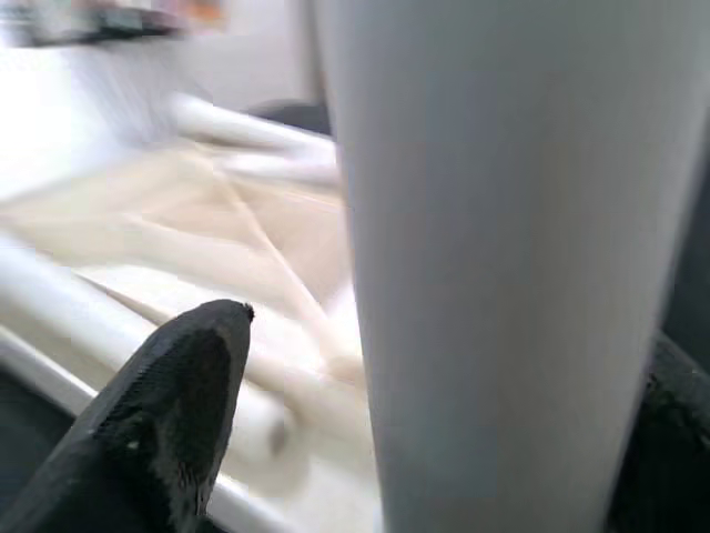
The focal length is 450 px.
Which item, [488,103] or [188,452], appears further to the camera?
[188,452]

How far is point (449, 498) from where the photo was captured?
2.59 inches

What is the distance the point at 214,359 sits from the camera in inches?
3.01

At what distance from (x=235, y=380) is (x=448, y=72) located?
0.227 feet

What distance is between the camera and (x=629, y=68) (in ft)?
0.128

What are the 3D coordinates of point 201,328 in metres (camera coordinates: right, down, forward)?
(-0.026, 0.011, 0.077)

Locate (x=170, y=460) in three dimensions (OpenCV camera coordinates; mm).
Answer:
(-27, 28, 65)

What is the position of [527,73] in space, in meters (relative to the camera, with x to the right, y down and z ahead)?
(0.016, -0.017, 0.041)

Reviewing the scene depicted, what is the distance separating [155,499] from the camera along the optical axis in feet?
0.204

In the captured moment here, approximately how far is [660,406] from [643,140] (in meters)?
0.039

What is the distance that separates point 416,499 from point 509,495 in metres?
0.016

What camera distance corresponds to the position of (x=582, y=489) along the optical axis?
62 mm

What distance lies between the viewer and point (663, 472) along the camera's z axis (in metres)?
0.061

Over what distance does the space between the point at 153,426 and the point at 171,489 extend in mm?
11

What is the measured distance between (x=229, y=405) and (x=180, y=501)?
0.020 meters

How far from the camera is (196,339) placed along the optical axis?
0.074m

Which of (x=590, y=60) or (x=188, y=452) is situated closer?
(x=590, y=60)

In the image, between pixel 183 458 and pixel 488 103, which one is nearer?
pixel 488 103

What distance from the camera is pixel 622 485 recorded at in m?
0.065

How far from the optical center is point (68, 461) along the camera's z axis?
0.182 feet
